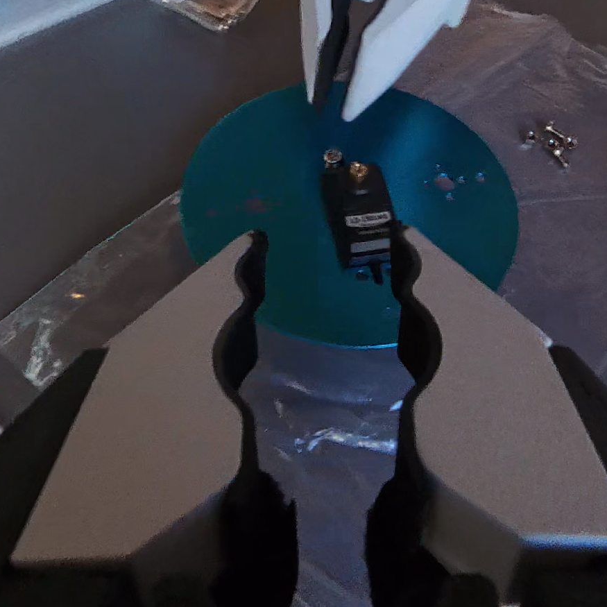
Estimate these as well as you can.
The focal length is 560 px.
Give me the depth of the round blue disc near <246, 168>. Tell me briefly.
The estimated depth of the round blue disc near <246, 168> from the camera is 20.3 cm.
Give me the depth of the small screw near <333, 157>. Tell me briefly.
The estimated depth of the small screw near <333, 157> from the camera is 20.4 cm.
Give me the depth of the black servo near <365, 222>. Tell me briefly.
The estimated depth of the black servo near <365, 222> from the camera is 18.2 cm.
